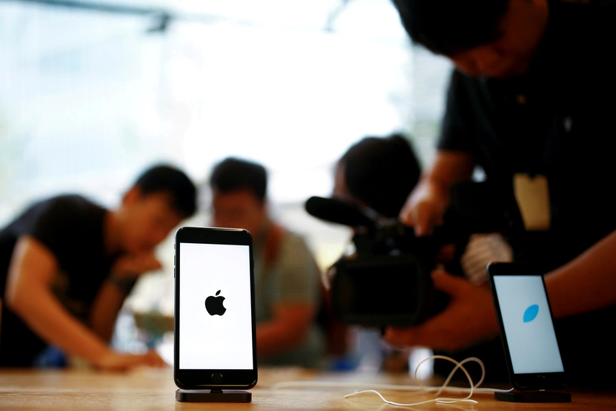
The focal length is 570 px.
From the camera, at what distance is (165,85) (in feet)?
8.45

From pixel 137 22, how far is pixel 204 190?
0.91 metres

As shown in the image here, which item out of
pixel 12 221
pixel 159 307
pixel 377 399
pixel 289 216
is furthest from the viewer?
pixel 289 216

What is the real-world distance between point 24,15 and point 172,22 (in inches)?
25.4

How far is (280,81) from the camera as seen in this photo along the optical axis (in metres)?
2.48

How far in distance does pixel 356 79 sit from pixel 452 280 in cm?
185

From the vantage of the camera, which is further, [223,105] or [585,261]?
[223,105]

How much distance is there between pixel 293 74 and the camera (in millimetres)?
2486

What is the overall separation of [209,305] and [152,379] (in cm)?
59

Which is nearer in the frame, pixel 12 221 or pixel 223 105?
pixel 12 221

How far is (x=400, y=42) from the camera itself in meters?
2.47

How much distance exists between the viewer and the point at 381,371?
171cm

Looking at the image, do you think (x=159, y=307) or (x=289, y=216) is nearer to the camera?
(x=159, y=307)

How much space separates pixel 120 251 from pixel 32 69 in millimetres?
1374

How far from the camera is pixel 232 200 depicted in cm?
162

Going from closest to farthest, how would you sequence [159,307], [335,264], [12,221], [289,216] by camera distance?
[335,264], [12,221], [159,307], [289,216]

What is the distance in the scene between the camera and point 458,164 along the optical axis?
105 cm

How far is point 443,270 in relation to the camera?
2.68ft

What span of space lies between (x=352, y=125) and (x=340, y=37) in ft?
1.29

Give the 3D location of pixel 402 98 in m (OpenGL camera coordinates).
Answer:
(0.43, 0.49, -2.59)

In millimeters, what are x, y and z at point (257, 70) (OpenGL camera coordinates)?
(-225, 597, -2500)

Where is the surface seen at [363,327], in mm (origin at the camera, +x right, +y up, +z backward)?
(74, -161, -747)

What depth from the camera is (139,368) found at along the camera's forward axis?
1388mm
